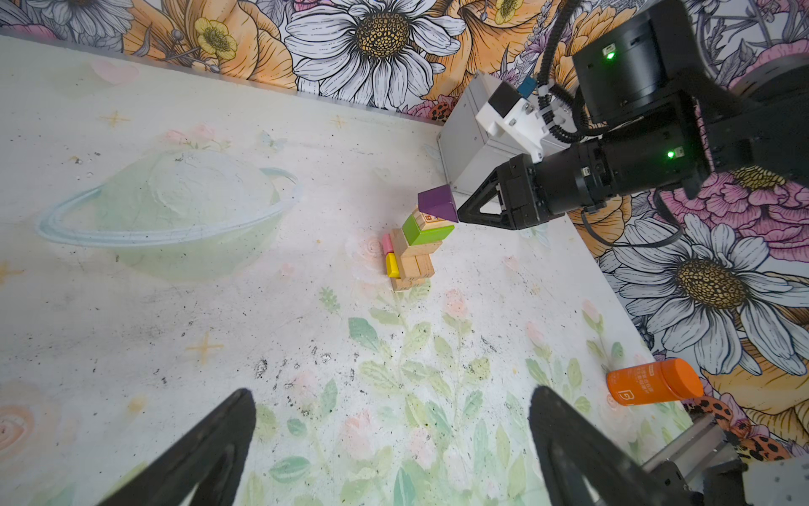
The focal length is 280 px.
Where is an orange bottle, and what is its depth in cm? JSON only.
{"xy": [652, 380], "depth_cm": 44.0}
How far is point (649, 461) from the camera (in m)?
0.454
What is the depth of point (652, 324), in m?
0.651
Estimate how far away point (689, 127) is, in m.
0.214
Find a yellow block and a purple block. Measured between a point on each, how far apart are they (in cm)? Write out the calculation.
Yellow block: pixel (392, 265), depth ≈ 40.7 cm
Purple block: pixel (435, 203), depth ≈ 35.0 cm
Gap in the image plane ≈ 9.1 cm
Depth gap = 40.7 - 35.0 = 5.7 cm
Distance = √(gap in the image plane² + depth gap²) = √(9.1² + 5.7²) = 10.7 cm
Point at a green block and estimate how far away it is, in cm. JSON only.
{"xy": [427, 236], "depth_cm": 37.1}
